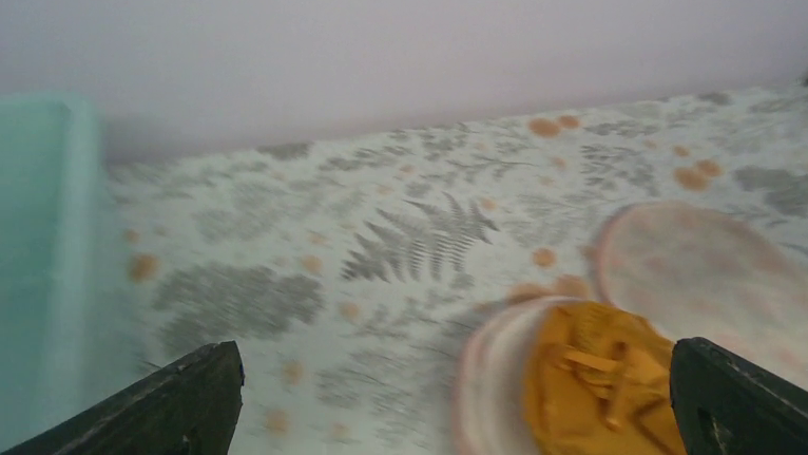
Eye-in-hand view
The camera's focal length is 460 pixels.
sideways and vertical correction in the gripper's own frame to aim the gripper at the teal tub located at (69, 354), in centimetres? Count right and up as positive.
-15.0, -5.8
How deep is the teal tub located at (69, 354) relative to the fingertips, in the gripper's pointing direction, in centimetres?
6.1
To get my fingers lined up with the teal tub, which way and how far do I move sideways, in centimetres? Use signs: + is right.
-15.0
